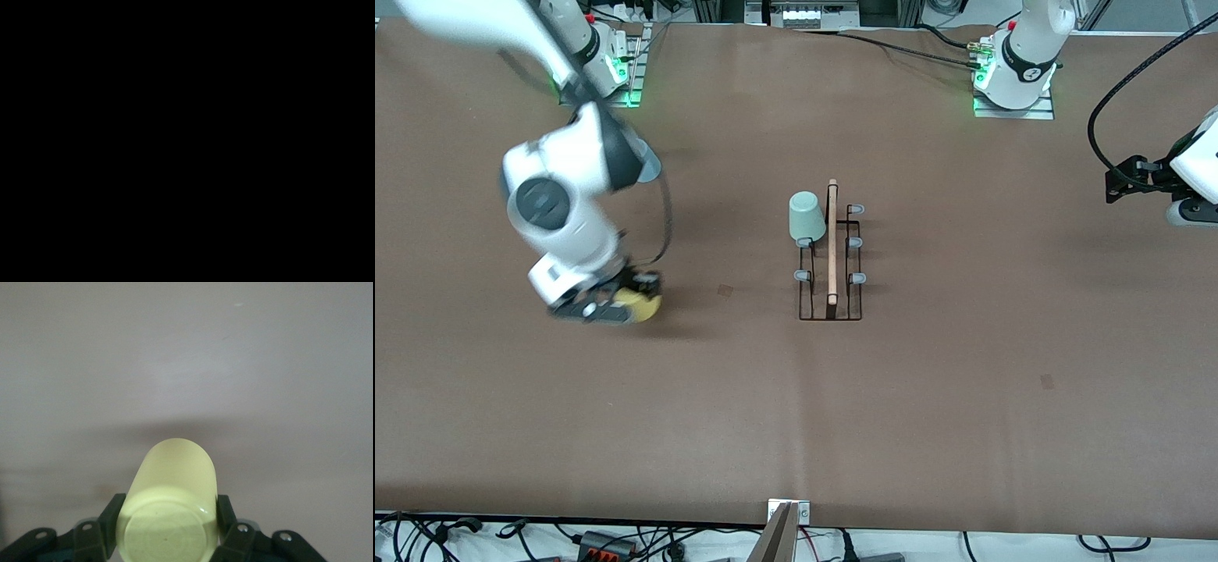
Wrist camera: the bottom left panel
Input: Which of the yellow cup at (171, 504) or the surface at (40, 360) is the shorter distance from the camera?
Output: the yellow cup at (171, 504)
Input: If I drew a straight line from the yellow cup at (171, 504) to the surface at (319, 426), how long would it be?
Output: 0.288 m
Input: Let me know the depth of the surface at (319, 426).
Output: 0.322 m
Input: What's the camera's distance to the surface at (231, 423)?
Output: 0.320 m
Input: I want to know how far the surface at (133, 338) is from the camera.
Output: 0.307 m
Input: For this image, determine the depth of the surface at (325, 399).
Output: 0.318 m
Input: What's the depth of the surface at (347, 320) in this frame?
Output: 0.306 m
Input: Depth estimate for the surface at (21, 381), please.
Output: 0.312 m
